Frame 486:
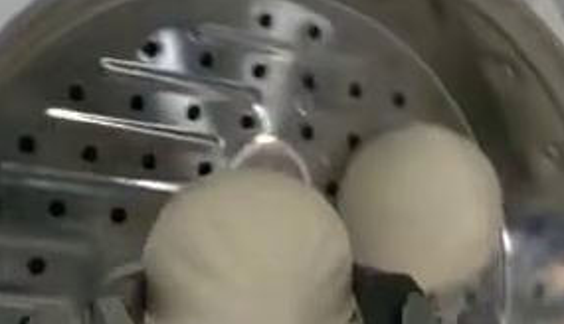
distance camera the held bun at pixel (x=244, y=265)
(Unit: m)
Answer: 0.219
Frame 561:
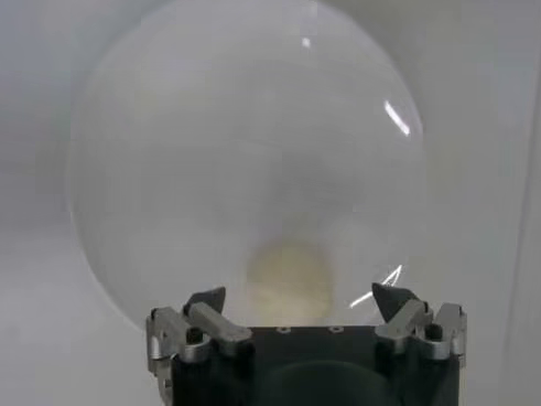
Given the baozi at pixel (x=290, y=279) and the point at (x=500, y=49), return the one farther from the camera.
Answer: point at (x=500, y=49)
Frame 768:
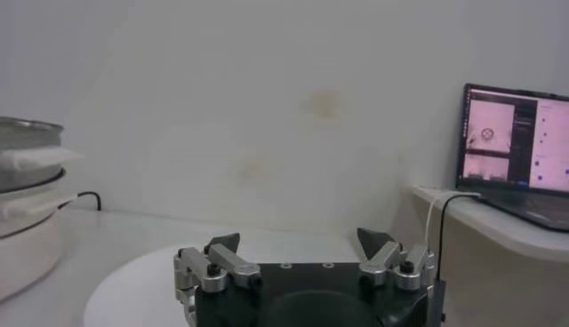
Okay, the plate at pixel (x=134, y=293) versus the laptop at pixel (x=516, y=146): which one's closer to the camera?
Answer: plate
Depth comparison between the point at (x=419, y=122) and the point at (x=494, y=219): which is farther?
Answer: point at (x=419, y=122)
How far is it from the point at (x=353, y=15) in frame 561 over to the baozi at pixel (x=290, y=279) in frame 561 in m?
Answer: 0.255
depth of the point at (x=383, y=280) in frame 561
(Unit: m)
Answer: 0.357
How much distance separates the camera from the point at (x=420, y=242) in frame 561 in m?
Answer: 0.371
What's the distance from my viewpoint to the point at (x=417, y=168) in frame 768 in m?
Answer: 0.723
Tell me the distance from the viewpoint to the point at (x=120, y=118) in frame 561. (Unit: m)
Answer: 0.283
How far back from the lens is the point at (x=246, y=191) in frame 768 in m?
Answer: 0.716
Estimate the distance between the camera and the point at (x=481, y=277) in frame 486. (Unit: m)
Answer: 0.339
